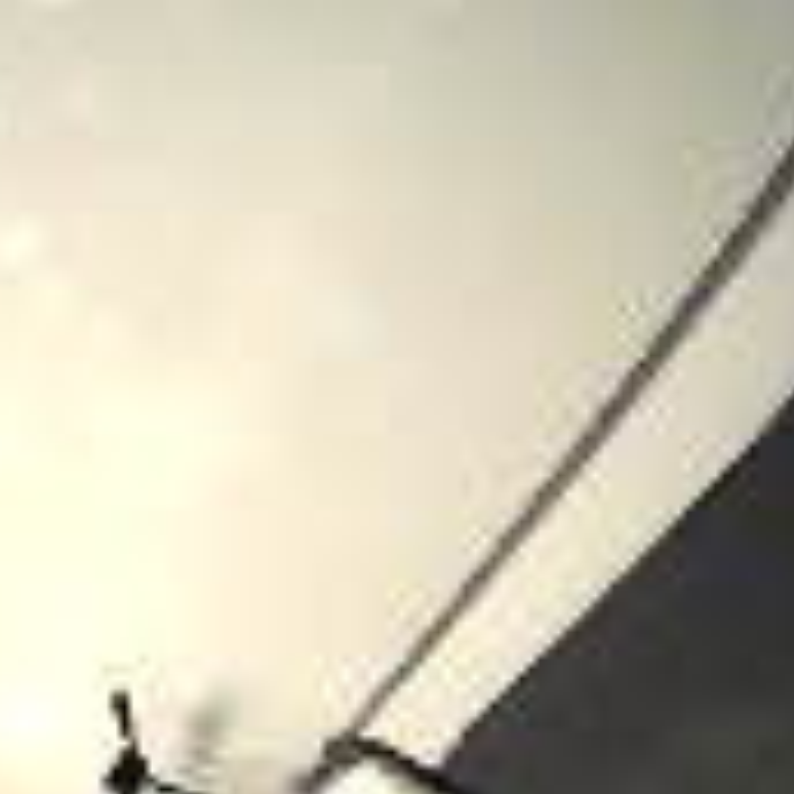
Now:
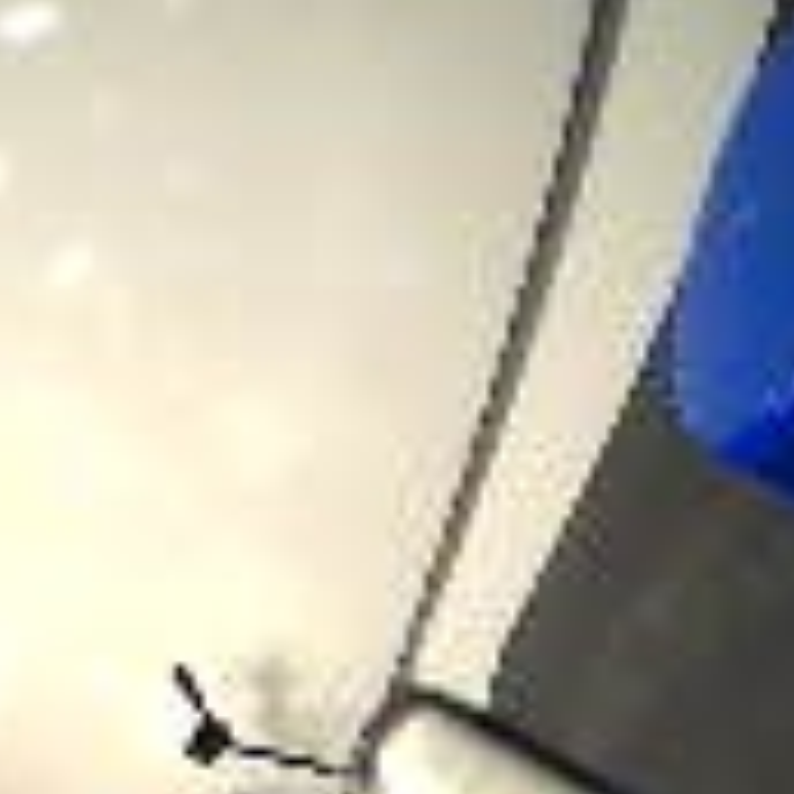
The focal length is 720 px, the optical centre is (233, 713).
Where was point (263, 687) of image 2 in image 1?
[197, 731]
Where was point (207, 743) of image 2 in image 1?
[127, 777]
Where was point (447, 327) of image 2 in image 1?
[517, 423]
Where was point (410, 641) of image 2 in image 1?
[373, 701]
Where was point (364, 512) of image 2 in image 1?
[366, 578]
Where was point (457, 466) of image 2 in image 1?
[476, 555]
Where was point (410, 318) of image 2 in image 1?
[485, 404]
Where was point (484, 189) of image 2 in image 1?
[604, 305]
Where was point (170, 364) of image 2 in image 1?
[213, 384]
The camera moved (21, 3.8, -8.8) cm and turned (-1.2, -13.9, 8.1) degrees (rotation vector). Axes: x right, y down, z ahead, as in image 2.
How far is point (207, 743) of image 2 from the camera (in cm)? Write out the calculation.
Same point in image 1: (127, 777)
Lens distortion: small
With the camera's turn undone = (127, 777) rotated by (1.2, 13.9, -8.1) degrees = (311, 763)
Disparity in x = 311 - 207 = 104 px
Pixels from centre = 311 - 233 = 78 px
Depth = (focal length * move right - pixels from centre * move ahead) / disparity = (720 * 21 - 78 * (-8.8)) / 104 = (15120 - (-686.4)) / 104 = 15806.4 / 104 = 152.0 cm
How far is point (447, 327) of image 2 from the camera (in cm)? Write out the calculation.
Same point in image 1: (517, 423)
Lens distortion: too large to triangulate
Estimated depth ≈ 77.2 cm
